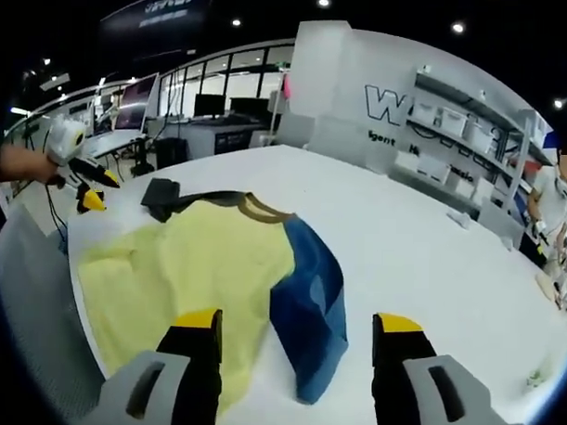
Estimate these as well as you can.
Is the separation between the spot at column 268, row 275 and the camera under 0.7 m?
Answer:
Yes
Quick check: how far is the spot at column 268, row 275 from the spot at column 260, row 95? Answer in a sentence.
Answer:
I get 4.021 m.
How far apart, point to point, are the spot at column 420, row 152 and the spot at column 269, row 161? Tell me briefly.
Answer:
About 2.272 m, straight-line.
